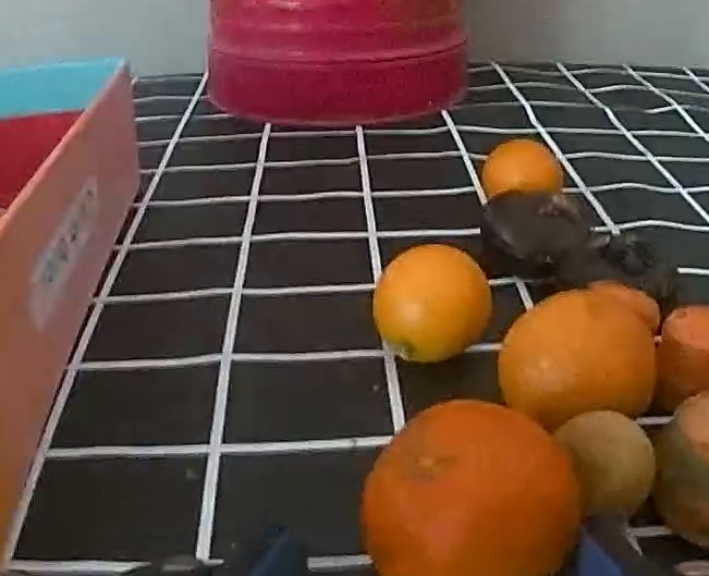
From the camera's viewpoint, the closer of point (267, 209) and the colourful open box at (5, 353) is the colourful open box at (5, 353).
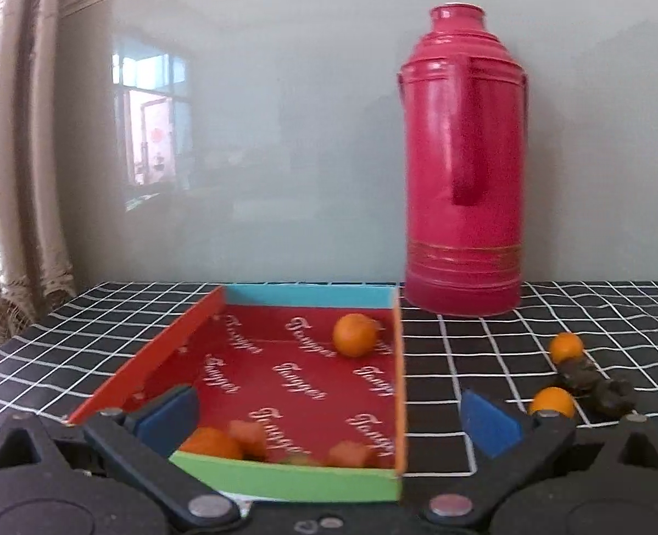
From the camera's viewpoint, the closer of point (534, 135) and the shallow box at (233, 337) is the shallow box at (233, 337).
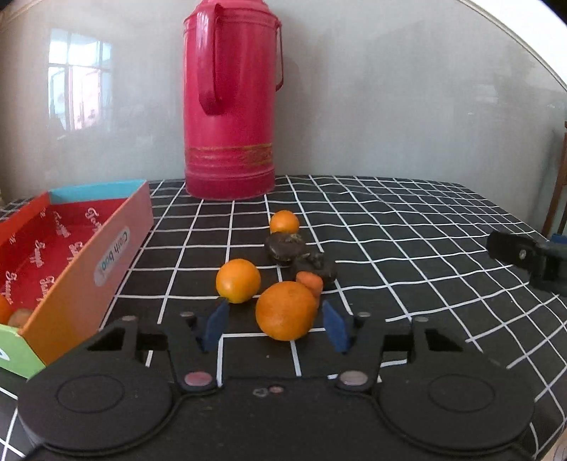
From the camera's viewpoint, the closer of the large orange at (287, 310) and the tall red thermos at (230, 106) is the large orange.
